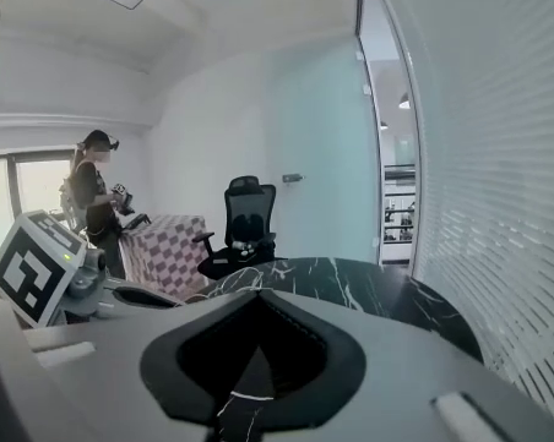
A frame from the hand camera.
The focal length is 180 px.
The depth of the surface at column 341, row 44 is 1303 mm.
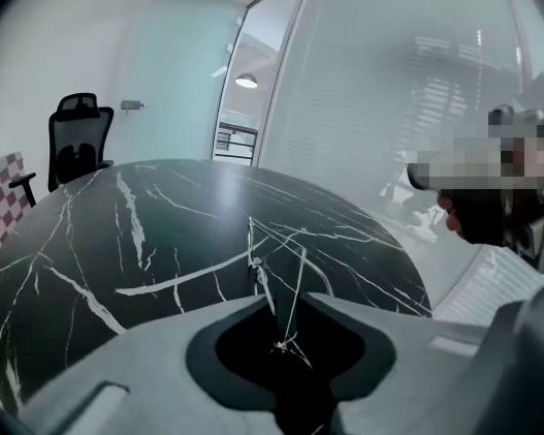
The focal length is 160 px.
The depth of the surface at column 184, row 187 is 306 mm.
